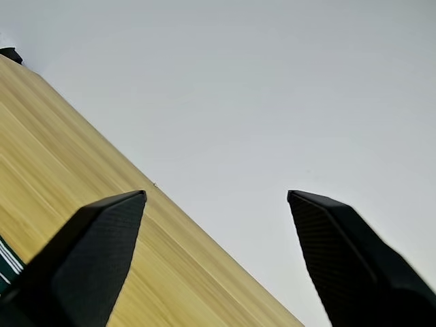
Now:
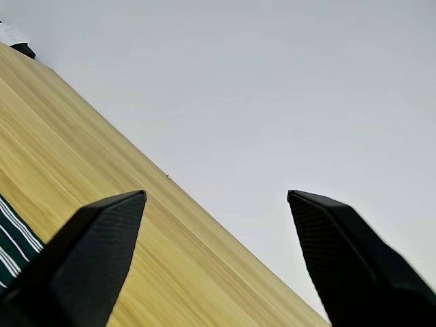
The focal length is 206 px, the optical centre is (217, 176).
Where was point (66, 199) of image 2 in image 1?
[44, 209]
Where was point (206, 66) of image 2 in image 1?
[194, 77]
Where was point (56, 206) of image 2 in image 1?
[33, 216]
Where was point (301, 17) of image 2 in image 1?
[285, 33]
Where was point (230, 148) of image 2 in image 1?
[217, 157]
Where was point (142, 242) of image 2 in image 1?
hidden
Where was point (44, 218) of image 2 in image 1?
[19, 229]
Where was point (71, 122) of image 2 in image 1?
[55, 129]
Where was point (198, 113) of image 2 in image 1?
[186, 122]
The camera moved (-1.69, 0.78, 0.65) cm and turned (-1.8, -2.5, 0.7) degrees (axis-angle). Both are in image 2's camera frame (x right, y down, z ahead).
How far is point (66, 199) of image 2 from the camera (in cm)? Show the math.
Match in image 1: (44, 209)
Lens distortion: small
Corrected for the turn = (44, 209) rotated by (1.8, 2.5, -0.7) degrees = (60, 203)
Disparity in x = 60 - 66 = -6 px, too small to triangulate
Estimated depth: about 34.7 cm
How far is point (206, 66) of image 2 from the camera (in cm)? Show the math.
Match in image 1: (194, 77)
Lens distortion: small
Corrected for the turn = (194, 77) rotated by (1.8, 2.5, -0.7) degrees = (202, 70)
Disparity in x = 202 - 206 = -4 px, too small to triangulate
Estimated depth: about 76.7 cm
